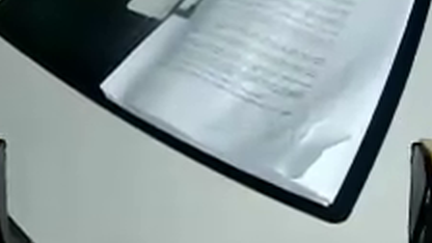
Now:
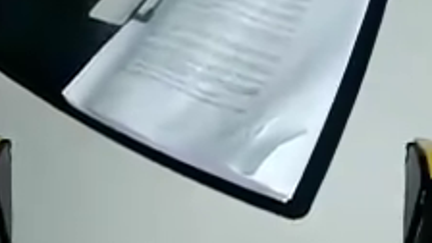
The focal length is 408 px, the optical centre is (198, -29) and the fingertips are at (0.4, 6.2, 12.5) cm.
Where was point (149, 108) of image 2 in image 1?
[192, 106]
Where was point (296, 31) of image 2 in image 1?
[339, 35]
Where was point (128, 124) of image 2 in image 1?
[170, 121]
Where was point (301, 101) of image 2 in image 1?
[346, 106]
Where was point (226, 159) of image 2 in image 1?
[272, 161]
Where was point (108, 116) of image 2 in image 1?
[149, 112]
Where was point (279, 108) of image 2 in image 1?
[324, 111]
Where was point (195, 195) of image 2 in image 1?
[232, 195]
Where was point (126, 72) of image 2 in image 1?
[168, 68]
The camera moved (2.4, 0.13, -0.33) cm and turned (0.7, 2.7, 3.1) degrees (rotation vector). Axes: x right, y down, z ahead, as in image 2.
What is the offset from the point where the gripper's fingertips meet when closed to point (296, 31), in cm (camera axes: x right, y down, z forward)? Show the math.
In image 1: (339, 35)
Lens distortion: too large to triangulate
Depth ≈ 33.0 cm
Right of the camera ≈ 8.1 cm
Down from the camera ≈ 5.0 cm
From the fingertips = (right, down, depth) - fingertips = (8.1, 5.0, 33.0) - (0.4, 6.2, 12.5) = (7.7, -1.2, 20.5) cm
Between the fingers? no
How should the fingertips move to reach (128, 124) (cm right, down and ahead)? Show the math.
In image 1: (170, 121)
Lens distortion: too large to triangulate
Depth ≈ 29.6 cm
Right of the camera ≈ -5.4 cm
Down from the camera ≈ 11.8 cm
From the fingertips = (right, down, depth) - fingertips = (-5.4, 11.8, 29.6) - (0.4, 6.2, 12.5) = (-5.8, 5.6, 17.1) cm
Between the fingers? no
